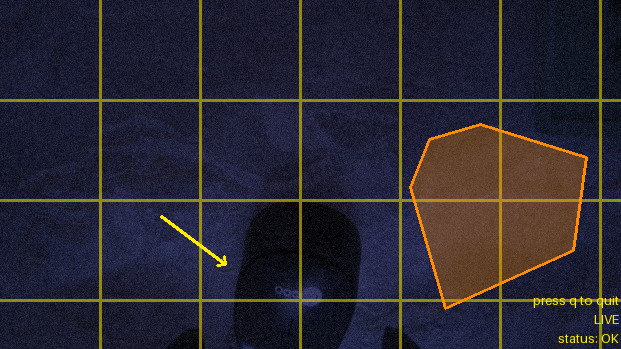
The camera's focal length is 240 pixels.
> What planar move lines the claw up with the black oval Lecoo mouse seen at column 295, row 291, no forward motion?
Left by 0mm and up by 11mm.
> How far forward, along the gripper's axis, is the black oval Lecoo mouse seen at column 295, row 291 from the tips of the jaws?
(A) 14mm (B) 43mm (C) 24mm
A
